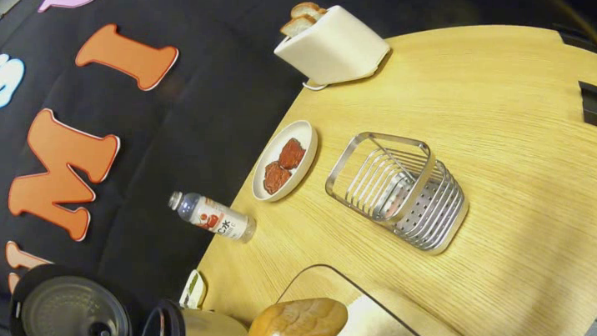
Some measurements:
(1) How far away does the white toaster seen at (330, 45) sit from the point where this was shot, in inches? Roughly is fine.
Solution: 18
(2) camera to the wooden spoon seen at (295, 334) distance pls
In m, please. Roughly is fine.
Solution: 0.08
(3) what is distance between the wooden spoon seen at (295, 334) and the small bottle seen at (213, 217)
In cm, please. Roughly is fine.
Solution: 47
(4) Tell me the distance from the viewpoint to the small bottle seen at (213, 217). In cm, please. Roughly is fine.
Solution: 51
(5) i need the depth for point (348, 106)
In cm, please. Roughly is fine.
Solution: 55
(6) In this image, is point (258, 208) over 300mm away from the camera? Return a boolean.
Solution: True
